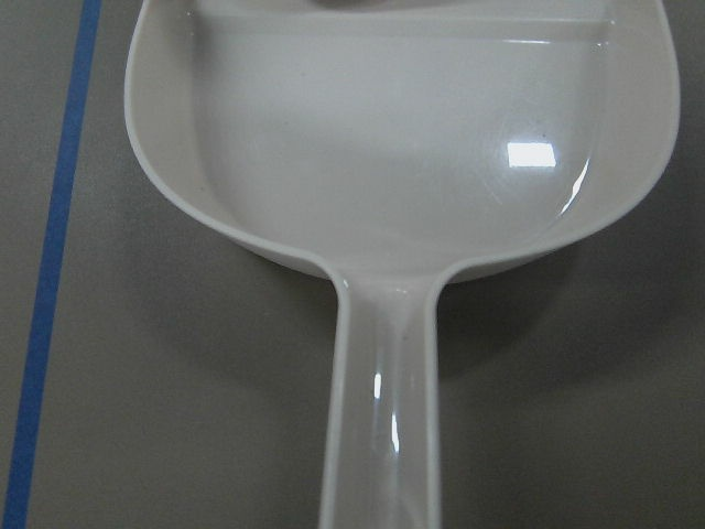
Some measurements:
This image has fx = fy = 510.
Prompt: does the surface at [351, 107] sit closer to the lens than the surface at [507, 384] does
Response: no

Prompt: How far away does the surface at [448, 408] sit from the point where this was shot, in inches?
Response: roughly 8 inches

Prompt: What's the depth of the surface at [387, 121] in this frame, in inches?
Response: roughly 10 inches

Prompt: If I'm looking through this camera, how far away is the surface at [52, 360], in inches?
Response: roughly 9 inches

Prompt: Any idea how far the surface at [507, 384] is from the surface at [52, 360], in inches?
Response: roughly 8 inches

